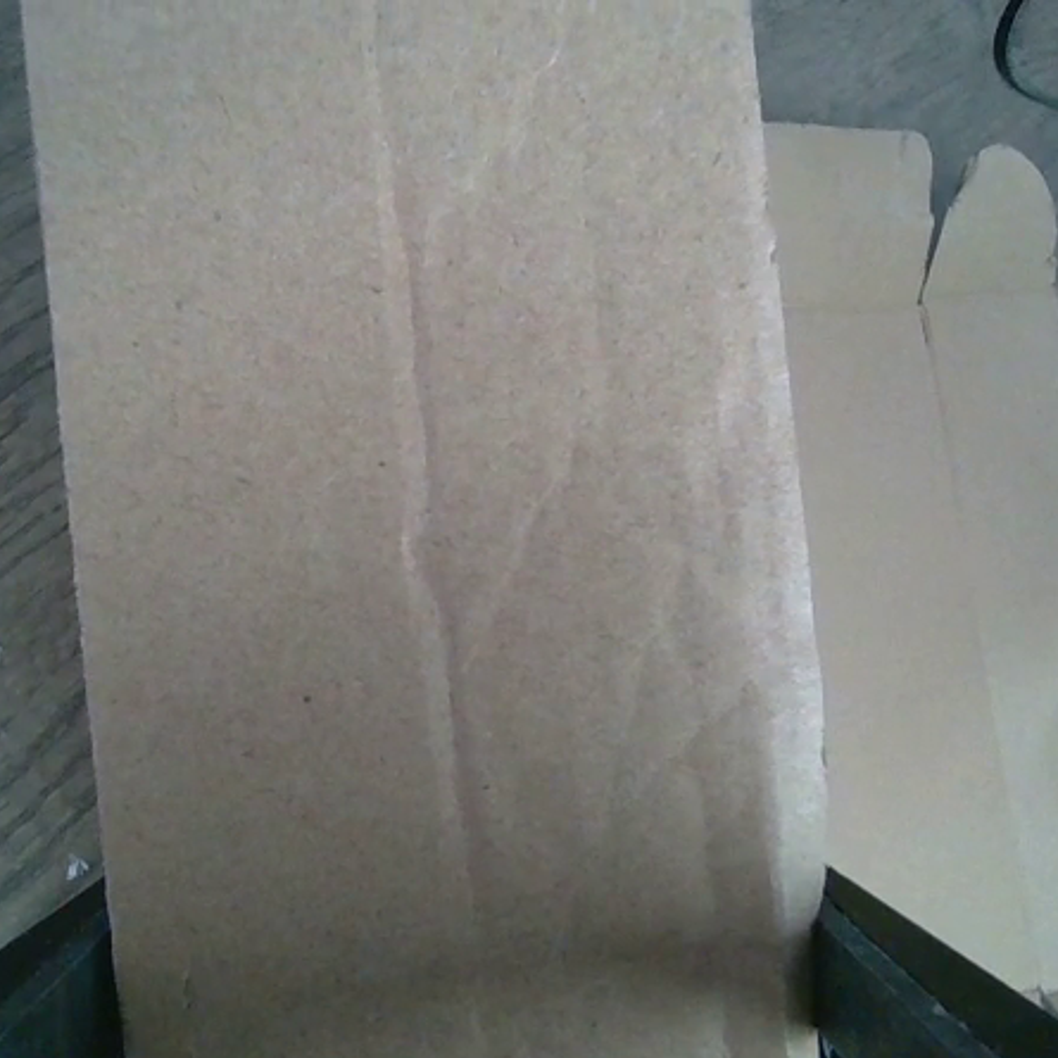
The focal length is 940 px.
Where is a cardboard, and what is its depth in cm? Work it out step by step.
Location: (441, 557)
Opposite edges: (82, 599), (802, 532)
Size in the image = √((802 - 82)² + (599 - 532)²) = 723 px
Real size ≈ 6.0 cm
Depth = focal length × real size / size in the image = 940 × 6.0 / 723 = 7.8 cm
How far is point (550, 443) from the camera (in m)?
0.08
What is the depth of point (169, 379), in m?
0.07
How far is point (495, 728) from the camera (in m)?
0.08
